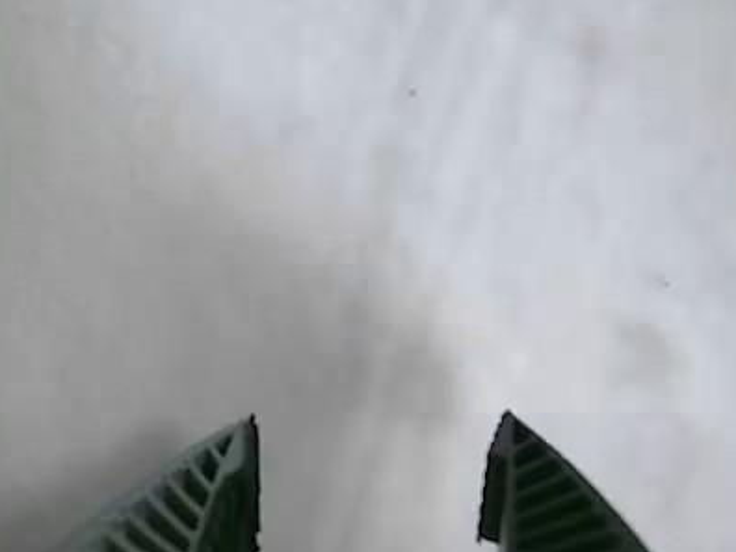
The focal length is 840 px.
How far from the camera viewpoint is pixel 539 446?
114 mm

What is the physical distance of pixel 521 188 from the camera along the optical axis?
12.3cm

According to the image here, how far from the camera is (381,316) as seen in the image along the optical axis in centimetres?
12.7

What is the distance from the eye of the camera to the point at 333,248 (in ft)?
0.41

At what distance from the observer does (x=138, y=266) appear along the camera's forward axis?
5.02 inches

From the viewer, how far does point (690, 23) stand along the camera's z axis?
118 mm

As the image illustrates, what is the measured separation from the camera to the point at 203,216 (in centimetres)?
12.6

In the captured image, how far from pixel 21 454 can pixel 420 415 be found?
65mm

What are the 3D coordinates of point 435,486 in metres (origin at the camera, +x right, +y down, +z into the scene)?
(0.010, 0.032, 0.131)

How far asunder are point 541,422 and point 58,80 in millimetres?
88

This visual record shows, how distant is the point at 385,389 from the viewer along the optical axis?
0.423ft

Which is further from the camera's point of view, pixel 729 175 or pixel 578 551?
pixel 729 175

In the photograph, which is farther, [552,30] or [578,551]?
[552,30]

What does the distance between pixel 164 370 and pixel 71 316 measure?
0.02 metres

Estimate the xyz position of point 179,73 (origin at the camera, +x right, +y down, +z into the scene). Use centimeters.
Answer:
(-2.7, -3.0, 12.2)

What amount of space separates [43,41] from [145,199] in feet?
0.09

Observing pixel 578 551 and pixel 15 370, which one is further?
pixel 15 370

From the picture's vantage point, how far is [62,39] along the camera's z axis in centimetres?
12.2

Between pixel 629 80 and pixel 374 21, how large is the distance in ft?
0.12

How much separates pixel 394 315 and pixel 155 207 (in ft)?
0.13

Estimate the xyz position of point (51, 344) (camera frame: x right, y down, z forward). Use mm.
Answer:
(-50, 11, 130)
